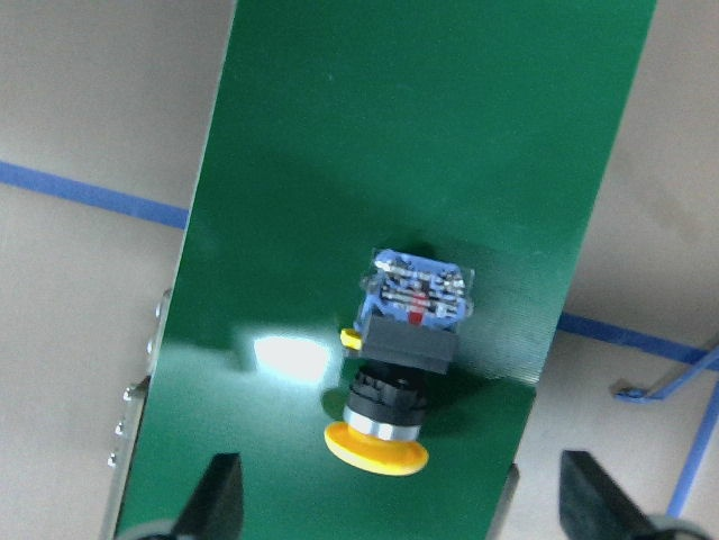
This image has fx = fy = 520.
What distance is the surface at (80, 423) from the camera at, in centimeters?
Answer: 26.9
How far is the surface at (308, 335) away from the surface at (80, 423), in centimeters?
Answer: 15.4
Who is nearer to the camera, the surface at (11, 486) or the surface at (365, 375)?
Answer: surface at (365, 375)
Could you estimate how far the surface at (308, 335) is from the camera, in centimeters?
Answer: 20.0
Estimate how far from the lens the surface at (242, 195) is. (in centimeters)
Answer: 18.9
